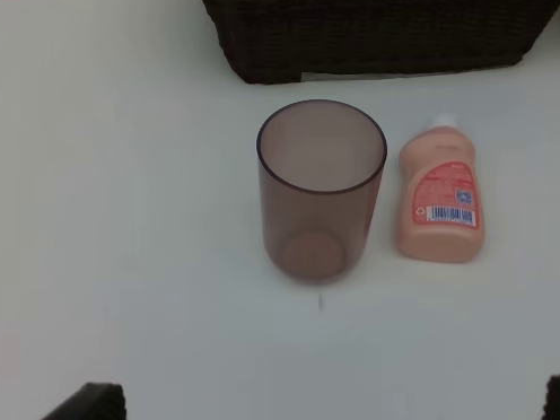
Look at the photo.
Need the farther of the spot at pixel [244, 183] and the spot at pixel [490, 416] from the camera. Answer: The spot at pixel [244, 183].
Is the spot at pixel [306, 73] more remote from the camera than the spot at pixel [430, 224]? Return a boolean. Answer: True
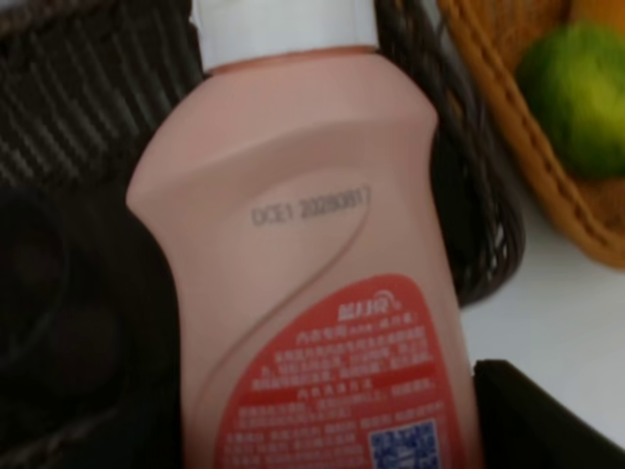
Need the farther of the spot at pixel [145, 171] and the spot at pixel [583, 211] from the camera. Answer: The spot at pixel [583, 211].
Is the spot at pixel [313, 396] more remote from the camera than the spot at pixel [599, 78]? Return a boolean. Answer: False
